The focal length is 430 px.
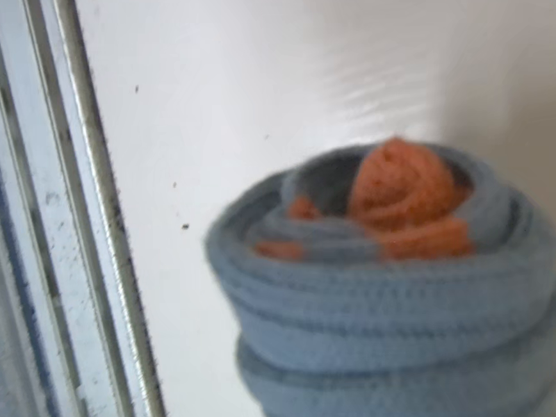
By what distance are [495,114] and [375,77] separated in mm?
38

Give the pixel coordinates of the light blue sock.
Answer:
[390,345]

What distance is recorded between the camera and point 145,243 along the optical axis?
198 millimetres

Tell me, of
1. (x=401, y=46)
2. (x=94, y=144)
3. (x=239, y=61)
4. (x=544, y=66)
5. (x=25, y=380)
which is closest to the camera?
(x=544, y=66)

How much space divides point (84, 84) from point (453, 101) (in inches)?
5.95

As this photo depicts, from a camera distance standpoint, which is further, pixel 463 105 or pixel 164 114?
pixel 164 114

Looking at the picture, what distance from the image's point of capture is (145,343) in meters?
0.209

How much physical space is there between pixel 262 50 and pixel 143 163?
69 mm

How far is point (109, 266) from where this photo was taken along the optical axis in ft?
0.684

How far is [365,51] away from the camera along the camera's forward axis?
129 mm

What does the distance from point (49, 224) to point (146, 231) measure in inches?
2.11

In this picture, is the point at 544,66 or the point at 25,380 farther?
the point at 25,380

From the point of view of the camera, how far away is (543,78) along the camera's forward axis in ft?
0.323

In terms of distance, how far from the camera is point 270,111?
0.153 meters

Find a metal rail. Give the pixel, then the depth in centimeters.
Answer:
(10, 172), 23.6 centimeters

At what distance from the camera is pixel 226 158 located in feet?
0.547

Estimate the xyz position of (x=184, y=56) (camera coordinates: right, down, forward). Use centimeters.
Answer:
(-3.0, -5.1, 17.2)

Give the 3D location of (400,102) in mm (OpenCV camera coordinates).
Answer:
(36, -30, 124)

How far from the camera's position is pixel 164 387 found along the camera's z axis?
205 millimetres
